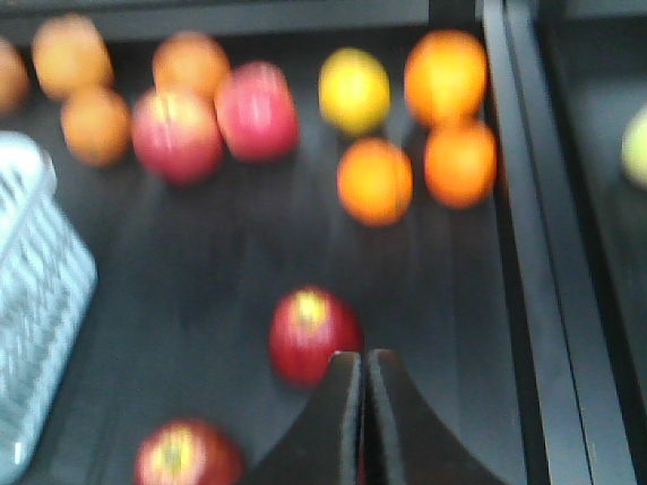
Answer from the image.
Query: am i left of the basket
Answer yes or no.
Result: No.
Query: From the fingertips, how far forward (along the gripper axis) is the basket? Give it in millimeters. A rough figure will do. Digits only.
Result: 324
